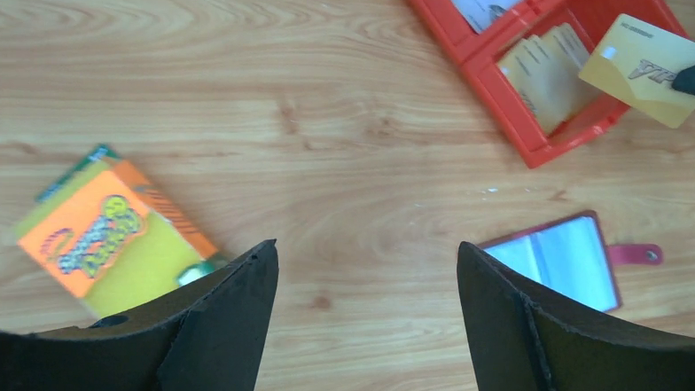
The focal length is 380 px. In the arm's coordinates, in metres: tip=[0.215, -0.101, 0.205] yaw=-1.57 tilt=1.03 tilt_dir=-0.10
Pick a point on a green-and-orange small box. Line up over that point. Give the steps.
Green-and-orange small box: pixel (105, 232)
Where the gripper would land: (329, 251)
Error right in the image ≈ -0.153 m
Error up in the image ≈ 0.010 m
Image right, in the arm's axes = (cos(yaw), sin(yaw)) = (cos(-1.57), sin(-1.57)) = (0.001, -1.000)
Image up, in the arm's axes = (-sin(yaw), cos(yaw)) = (1.000, 0.001)
Move = error right · image right + error up · image up = -0.153 · (0.001, -1.000) + 0.010 · (1.000, 0.001) = (0.010, 0.153) m
Goal = tip + move = (0.215, -0.101) + (0.010, 0.153) = (0.225, 0.052) m
Length of the move = √(0.010² + 0.153²) = 0.153 m
Lined up before the move (within 0.02 m)? 0.153 ≥ 0.02, so no
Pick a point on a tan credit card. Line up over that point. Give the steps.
Tan credit card: pixel (641, 53)
Where the gripper would land: (329, 251)
Error right in the image ≈ 0.223 m
Error up in the image ≈ 0.151 m
Image right, in the arm's axes = (cos(yaw), sin(yaw)) = (cos(-1.57), sin(-1.57)) = (0.001, -1.000)
Image up, in the arm's axes = (-sin(yaw), cos(yaw)) = (1.000, 0.001)
Move = error right · image right + error up · image up = 0.223 · (0.001, -1.000) + 0.151 · (1.000, 0.001) = (0.151, -0.223) m
Goal = tip + move = (0.215, -0.101) + (0.151, -0.223) = (0.366, -0.324) m
Length of the move = √(0.151² + (-0.223)²) = 0.269 m
Lined up before the move (within 0.02 m)? 0.269 ≥ 0.02, so no
